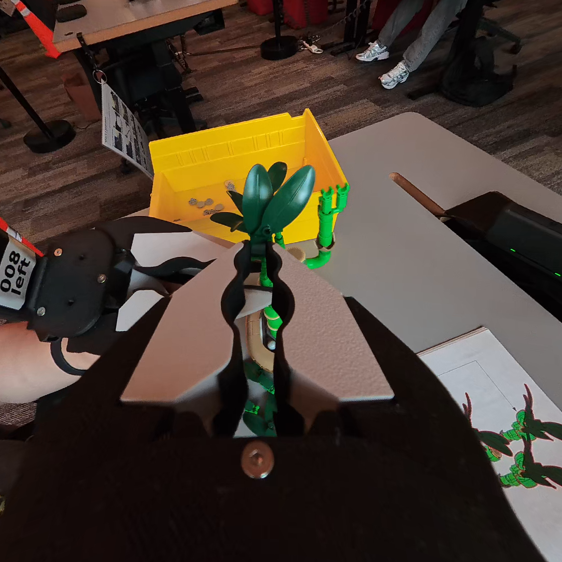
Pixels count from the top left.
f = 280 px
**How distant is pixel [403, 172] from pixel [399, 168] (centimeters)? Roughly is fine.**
1cm

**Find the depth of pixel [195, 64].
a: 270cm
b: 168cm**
a

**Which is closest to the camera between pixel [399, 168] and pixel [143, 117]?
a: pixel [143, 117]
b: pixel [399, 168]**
b

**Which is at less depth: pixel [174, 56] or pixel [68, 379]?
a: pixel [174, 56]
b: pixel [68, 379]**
b

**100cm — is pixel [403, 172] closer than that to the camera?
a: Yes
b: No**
a

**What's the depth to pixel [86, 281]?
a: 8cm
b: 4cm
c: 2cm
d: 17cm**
d

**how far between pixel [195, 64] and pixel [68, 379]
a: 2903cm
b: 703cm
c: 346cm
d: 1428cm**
c

